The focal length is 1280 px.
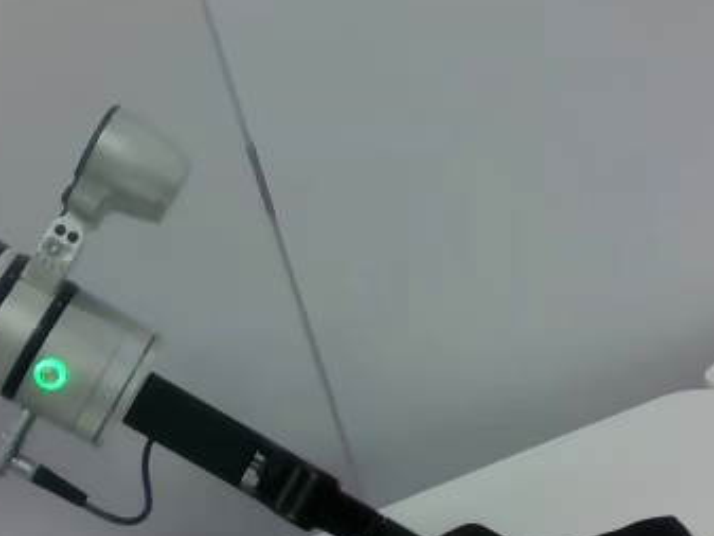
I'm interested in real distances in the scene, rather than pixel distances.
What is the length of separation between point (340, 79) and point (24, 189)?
0.20m

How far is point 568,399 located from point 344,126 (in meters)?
0.24

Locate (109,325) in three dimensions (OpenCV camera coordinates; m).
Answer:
(-0.097, 0.022, 0.499)

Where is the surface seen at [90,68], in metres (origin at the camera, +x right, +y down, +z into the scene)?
(-0.154, -0.115, 0.738)

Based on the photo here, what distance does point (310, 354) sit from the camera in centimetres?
80.4

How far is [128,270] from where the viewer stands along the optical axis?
0.76m

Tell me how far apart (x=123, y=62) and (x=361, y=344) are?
22.8 centimetres

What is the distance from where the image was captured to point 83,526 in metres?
0.76

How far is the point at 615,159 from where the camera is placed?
83.5 cm

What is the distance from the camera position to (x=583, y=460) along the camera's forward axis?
742 mm

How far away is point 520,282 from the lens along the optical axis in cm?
83.2

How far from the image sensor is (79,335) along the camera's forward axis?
1.612 feet

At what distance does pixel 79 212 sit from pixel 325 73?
0.966ft

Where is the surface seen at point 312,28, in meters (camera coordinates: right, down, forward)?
(-0.027, -0.143, 0.771)

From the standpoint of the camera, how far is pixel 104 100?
743 millimetres

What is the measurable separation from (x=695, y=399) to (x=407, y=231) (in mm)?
200

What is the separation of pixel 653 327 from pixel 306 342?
23.5 cm

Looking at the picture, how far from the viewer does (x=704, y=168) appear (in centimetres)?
85.2
